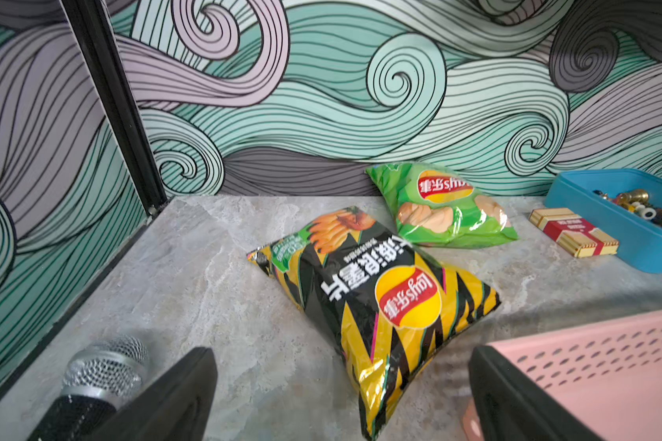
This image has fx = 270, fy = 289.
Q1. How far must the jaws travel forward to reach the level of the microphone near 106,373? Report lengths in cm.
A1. 6 cm

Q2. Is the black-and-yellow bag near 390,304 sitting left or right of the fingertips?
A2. Right

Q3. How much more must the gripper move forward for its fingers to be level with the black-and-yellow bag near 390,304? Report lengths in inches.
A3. 4 in

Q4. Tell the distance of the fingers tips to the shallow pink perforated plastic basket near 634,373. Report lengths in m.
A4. 0.32 m

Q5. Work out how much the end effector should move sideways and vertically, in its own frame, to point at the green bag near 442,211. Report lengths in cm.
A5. Right: 13 cm, down: 7 cm

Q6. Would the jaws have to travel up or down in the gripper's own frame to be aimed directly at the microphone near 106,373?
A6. Down

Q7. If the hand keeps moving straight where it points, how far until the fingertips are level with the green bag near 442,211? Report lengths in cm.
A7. 25 cm

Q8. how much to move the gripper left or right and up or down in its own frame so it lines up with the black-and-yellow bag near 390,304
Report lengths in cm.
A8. Right: 4 cm, down: 8 cm

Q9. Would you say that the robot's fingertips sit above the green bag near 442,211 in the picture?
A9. No

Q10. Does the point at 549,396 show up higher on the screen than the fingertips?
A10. No

